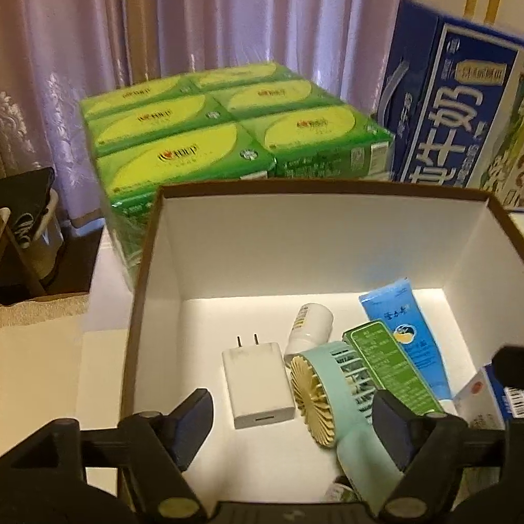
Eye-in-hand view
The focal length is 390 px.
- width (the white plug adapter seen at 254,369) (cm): 4.0
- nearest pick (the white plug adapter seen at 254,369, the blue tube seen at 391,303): white plug adapter
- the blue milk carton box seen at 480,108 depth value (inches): 12.6
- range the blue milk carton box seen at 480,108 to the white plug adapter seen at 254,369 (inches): 12.7
